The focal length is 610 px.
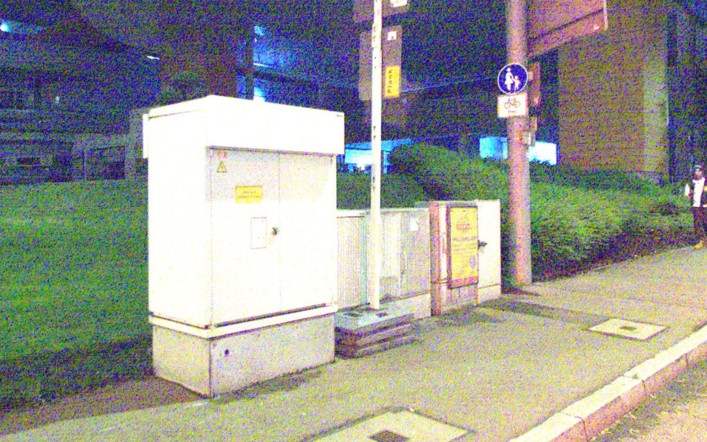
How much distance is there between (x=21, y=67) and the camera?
147 feet

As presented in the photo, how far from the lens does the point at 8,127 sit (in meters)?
44.5

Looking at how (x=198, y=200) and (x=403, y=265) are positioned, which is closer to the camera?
(x=198, y=200)

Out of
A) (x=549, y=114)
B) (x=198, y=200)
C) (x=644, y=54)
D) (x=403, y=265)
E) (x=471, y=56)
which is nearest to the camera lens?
(x=198, y=200)

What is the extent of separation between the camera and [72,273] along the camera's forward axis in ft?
19.7

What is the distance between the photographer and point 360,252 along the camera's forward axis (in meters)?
5.69

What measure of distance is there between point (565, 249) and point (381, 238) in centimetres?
509

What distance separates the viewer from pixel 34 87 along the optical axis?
45.4m

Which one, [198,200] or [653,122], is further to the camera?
[653,122]

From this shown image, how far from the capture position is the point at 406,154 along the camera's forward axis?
1708 cm

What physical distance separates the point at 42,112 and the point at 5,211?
4231cm

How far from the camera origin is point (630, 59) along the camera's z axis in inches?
1018

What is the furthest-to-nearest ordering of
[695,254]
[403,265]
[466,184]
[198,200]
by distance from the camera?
[695,254]
[466,184]
[403,265]
[198,200]

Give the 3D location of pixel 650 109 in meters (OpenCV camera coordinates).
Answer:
(11.48, -4.27, 25.63)

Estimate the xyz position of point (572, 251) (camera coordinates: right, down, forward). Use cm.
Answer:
(330, 42, 998)

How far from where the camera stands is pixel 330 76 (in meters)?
54.1

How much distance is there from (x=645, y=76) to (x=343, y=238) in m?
23.8

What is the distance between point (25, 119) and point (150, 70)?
39.6ft

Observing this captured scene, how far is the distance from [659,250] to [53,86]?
187 ft

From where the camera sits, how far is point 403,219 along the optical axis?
626cm

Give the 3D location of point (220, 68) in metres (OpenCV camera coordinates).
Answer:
(-10.00, -11.05, 44.49)

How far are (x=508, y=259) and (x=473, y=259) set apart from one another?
2.32 m

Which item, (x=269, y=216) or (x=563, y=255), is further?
(x=563, y=255)
